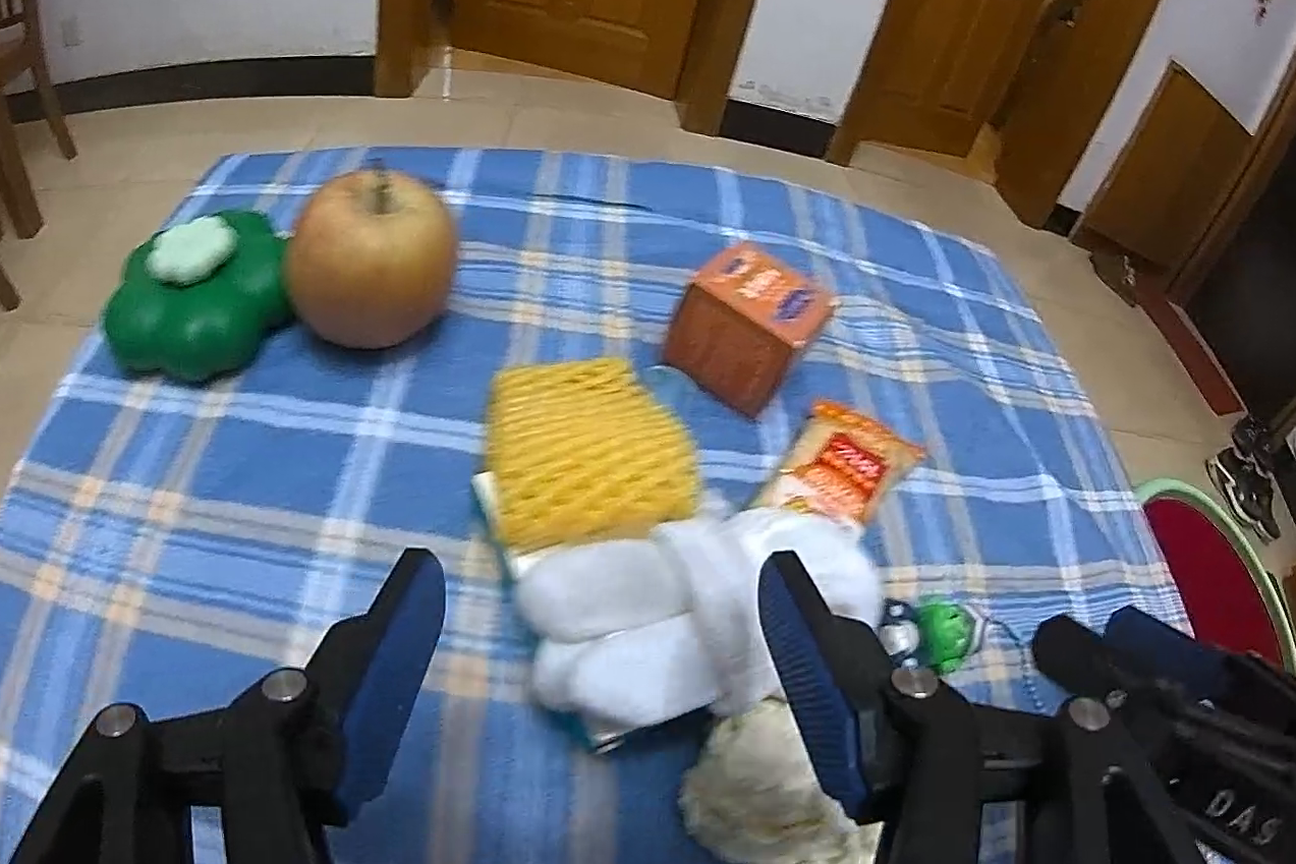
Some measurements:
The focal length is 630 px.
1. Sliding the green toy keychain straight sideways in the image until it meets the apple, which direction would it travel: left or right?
left
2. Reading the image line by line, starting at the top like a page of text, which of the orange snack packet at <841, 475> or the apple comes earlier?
the apple
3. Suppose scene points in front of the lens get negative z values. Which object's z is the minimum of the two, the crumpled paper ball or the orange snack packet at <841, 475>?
the orange snack packet
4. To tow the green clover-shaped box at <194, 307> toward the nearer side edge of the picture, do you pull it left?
yes
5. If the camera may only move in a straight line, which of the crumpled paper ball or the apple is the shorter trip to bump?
the crumpled paper ball
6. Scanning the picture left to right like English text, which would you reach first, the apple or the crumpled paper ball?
the apple
